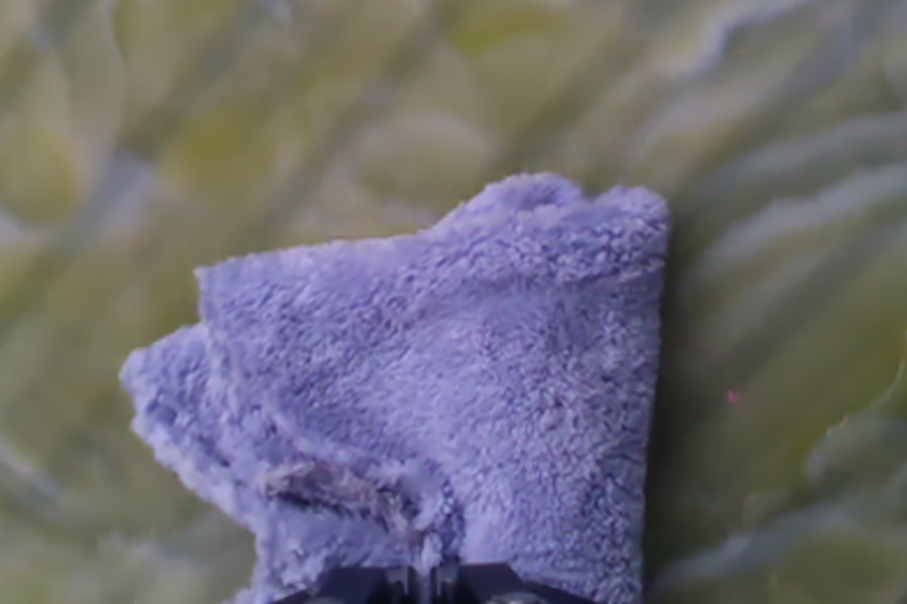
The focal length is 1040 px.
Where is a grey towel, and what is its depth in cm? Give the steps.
Position in the image: (394, 403)
Edge pixels: (135, 399), (653, 391)
Size in the image = sqrt((653 - 135)^2 + (399 - 391)^2) = 518 px
True size ≈ 11.8 cm
Distance from the camera = focal length * true size / size in the image = 1040 * 11.8 / 518 = 23.7 cm
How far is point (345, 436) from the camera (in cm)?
22.9
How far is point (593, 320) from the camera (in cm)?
23.0
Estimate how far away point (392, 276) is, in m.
0.232
